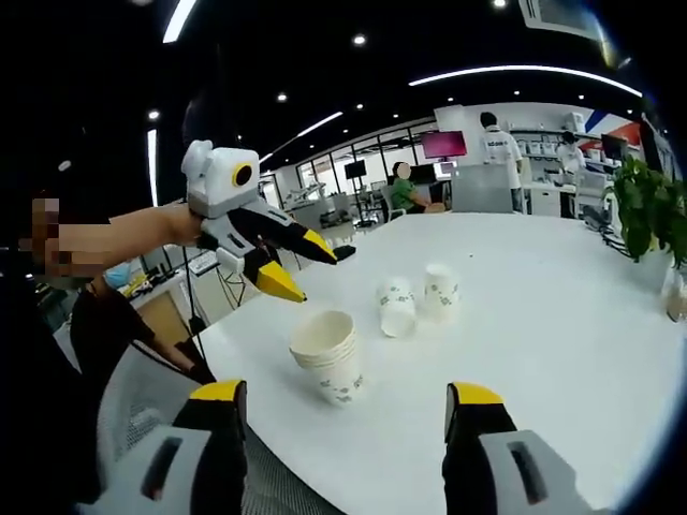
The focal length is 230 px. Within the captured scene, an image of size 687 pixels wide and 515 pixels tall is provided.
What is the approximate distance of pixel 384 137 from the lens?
186.82 inches

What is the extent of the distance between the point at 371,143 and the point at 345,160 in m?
0.807

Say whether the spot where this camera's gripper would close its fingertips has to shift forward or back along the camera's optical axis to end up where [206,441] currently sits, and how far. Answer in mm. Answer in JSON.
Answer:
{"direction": "back", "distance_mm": 76}

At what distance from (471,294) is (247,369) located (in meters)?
0.441

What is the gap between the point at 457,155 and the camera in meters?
2.399

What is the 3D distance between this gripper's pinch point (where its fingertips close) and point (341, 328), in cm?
11.8

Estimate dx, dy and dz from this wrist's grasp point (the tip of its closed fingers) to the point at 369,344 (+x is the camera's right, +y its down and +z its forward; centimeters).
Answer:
(2.8, 5.6, 21.8)

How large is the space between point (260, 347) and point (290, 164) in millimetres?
5649

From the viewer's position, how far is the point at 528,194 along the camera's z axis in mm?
1871

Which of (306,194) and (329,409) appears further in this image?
(306,194)

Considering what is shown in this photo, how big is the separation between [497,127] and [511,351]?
2523mm

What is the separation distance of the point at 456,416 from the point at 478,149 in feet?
16.653

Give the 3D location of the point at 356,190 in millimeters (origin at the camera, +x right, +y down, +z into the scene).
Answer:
(270, -1916, 4853)

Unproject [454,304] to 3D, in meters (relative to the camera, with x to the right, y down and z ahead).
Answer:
(0.178, 0.047, 0.334)

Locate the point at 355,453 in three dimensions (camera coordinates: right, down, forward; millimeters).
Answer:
(11, 186, 181)

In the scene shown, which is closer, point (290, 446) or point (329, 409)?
point (290, 446)

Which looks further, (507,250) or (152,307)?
(152,307)

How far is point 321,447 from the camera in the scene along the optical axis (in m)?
0.194

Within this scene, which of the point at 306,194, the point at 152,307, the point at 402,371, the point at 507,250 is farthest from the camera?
the point at 306,194

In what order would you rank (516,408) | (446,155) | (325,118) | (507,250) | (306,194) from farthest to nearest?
1. (306,194)
2. (325,118)
3. (446,155)
4. (507,250)
5. (516,408)

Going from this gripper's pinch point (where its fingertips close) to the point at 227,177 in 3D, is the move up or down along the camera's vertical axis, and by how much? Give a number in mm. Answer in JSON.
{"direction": "up", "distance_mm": 151}

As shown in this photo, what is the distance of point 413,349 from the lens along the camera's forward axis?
1.016ft

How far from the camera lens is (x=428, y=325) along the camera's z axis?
0.349 meters

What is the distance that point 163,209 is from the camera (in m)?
0.203

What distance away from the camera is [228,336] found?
1.533 ft

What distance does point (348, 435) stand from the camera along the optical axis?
0.206 m

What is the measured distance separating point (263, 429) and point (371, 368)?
172 mm
